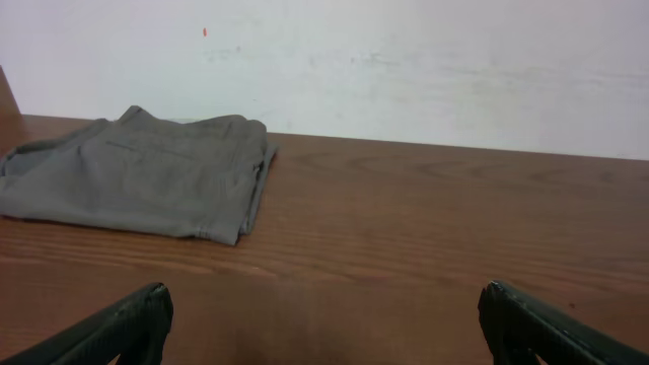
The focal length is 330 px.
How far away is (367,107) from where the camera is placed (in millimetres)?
584

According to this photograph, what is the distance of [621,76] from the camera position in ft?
1.83

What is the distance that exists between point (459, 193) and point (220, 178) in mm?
334

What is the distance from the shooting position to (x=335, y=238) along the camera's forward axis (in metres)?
0.37

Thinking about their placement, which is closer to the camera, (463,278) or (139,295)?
(139,295)

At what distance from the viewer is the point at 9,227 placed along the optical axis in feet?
1.12

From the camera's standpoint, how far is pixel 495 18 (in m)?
0.51

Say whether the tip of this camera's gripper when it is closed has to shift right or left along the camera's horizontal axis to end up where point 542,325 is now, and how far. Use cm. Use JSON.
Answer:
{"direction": "right", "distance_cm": 4.7}

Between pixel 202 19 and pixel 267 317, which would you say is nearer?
pixel 267 317

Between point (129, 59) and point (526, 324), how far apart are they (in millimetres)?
643

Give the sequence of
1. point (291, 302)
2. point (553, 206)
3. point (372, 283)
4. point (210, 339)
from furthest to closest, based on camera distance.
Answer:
point (553, 206)
point (372, 283)
point (291, 302)
point (210, 339)

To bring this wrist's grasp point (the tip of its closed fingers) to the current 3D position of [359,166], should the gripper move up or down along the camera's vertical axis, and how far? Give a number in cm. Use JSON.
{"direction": "up", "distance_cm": 6.0}

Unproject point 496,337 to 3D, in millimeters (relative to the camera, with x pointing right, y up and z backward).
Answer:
(45, -41, -87)

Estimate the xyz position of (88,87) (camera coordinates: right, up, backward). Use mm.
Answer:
(-412, 166, -565)

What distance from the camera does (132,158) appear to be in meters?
0.44

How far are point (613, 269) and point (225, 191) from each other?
17.76 inches

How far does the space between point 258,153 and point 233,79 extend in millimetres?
179

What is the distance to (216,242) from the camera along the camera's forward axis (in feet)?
1.15

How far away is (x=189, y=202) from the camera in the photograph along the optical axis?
0.37 m

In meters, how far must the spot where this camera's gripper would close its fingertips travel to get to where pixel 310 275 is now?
0.23

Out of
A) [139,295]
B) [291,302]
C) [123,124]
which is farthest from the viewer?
[123,124]

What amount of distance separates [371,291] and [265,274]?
104 mm

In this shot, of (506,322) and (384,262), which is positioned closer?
(506,322)

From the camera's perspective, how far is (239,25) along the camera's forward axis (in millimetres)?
517

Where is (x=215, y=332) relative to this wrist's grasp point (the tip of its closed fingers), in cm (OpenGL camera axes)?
(-8.8, -8.6, -16.8)

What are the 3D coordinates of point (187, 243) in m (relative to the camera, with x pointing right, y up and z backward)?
(-0.147, -0.064, -0.346)

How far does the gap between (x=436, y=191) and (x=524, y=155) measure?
0.26 meters
